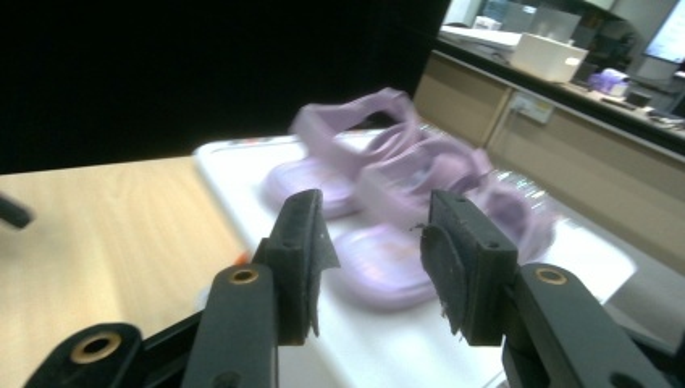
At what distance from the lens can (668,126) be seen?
1.148 m

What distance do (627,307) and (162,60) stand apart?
78.91 inches

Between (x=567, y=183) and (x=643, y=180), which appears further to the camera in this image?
(x=567, y=183)

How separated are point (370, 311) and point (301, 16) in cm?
108.9

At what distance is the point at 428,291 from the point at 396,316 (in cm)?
2.2

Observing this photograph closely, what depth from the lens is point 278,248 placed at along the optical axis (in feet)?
0.235

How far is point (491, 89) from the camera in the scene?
5.240ft

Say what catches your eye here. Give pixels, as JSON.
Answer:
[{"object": "sandals", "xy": [404, 186]}]

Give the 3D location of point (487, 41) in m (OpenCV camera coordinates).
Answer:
(0.714, -0.750, 1.718)

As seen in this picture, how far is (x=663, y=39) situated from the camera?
3.200m

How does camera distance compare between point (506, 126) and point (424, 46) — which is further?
point (506, 126)

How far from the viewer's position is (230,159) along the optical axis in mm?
251

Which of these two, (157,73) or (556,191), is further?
(556,191)

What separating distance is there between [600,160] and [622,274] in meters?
1.317

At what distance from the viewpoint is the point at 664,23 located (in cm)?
318.6

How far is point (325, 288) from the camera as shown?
17.3cm

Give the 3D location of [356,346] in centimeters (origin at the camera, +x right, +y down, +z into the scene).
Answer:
(0.6, 6.6, 15.0)

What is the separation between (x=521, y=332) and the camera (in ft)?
0.225
